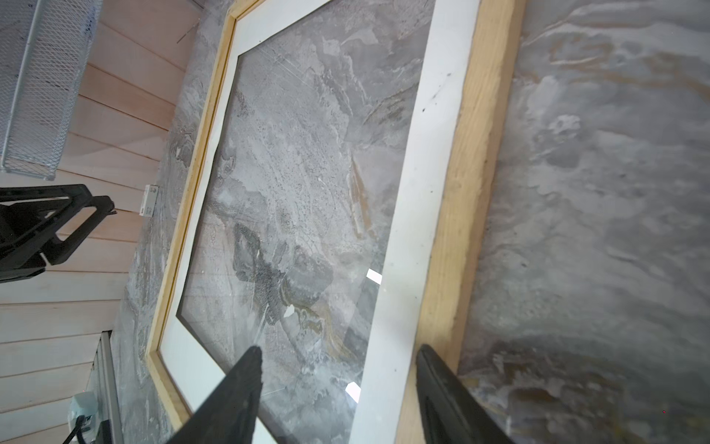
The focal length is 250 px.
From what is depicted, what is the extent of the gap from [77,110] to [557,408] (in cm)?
71.0

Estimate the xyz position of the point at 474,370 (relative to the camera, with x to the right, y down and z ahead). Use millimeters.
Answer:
(58, 60, 104)

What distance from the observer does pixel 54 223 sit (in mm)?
221

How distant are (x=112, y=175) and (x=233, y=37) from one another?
0.393 metres

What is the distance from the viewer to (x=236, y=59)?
324 mm

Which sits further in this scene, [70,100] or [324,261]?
[70,100]

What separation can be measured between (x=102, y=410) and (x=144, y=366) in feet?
0.742

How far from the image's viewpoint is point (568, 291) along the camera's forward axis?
90mm

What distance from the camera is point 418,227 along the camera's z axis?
0.129 m

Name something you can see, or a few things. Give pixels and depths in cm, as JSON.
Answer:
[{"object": "small white box", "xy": [149, 200], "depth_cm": 46.0}]

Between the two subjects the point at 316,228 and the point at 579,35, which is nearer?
the point at 579,35

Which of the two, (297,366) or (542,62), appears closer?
(542,62)

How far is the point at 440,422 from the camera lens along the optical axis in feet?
0.249

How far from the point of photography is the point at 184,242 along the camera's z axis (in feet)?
1.071

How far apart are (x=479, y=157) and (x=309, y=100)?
0.503 ft

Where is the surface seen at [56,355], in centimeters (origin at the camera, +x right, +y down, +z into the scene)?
(-60.4, 27.7, 53.0)

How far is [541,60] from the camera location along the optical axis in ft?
0.353

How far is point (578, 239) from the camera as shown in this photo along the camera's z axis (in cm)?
9.1
